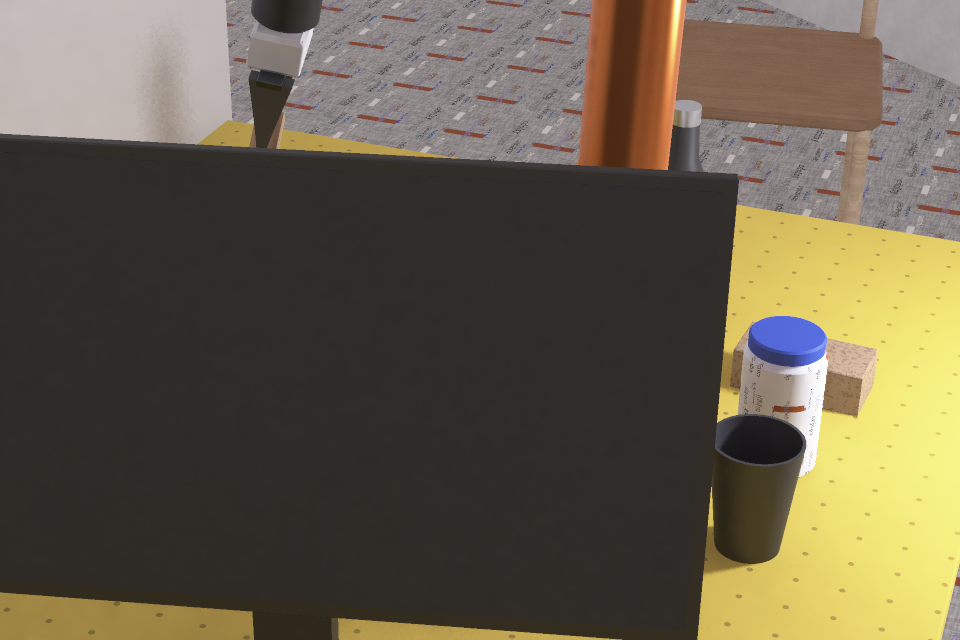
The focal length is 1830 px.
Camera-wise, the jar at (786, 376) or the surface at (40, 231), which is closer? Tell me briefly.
Closer: the surface at (40, 231)
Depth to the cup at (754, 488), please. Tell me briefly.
It's 1.48 m away.
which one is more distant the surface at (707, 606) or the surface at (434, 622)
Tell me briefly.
The surface at (707, 606) is the more distant one.
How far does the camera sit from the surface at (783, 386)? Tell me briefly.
Roughly 1.58 m.
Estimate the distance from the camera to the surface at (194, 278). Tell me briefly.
About 1.13 m from the camera.
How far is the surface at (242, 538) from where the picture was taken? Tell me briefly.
The depth is 1.22 m.
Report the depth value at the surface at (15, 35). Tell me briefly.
It's about 1.86 m away.
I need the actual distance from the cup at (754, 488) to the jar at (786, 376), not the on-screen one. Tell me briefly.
It's about 0.14 m.
